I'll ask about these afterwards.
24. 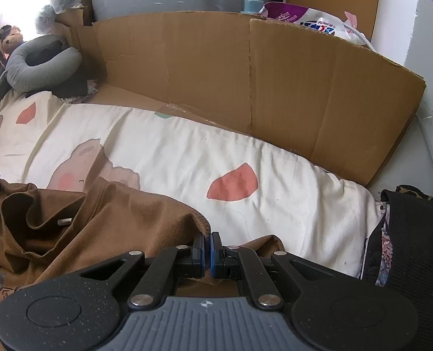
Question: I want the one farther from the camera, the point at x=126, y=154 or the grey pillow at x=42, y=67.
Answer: the grey pillow at x=42, y=67

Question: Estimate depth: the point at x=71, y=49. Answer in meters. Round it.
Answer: about 0.49 meters

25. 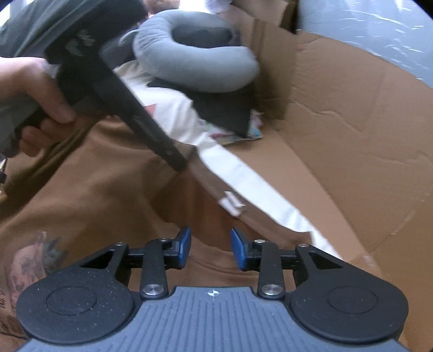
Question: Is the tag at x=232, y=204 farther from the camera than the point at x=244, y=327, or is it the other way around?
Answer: the tag at x=232, y=204

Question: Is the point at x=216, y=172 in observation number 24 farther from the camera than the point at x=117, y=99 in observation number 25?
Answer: yes

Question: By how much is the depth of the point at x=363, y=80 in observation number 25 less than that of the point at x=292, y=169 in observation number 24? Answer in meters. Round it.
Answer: 0.14 meters

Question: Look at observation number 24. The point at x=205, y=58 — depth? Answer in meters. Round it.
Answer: about 0.35 meters

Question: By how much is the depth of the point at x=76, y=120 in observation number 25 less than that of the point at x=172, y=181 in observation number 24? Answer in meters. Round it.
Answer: 0.17 meters

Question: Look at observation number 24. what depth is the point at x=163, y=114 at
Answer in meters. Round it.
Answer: about 0.42 meters

